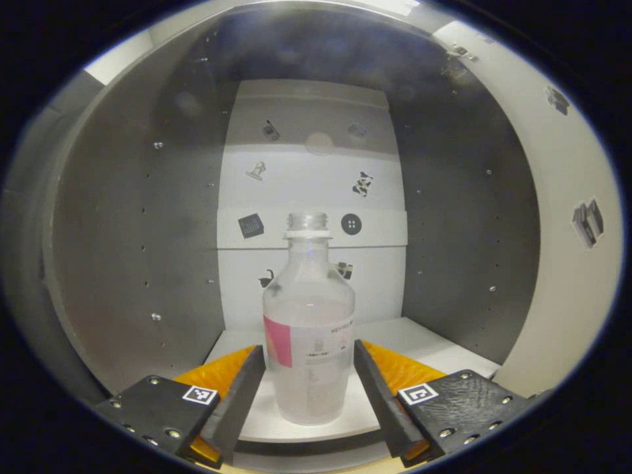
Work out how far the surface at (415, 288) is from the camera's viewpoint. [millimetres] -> 371
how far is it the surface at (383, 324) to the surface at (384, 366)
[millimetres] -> 303
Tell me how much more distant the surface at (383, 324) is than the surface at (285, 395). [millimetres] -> 256
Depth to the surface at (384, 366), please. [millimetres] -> 103
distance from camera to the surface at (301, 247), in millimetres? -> 127
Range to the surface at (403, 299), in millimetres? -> 409
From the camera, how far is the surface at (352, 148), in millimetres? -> 410
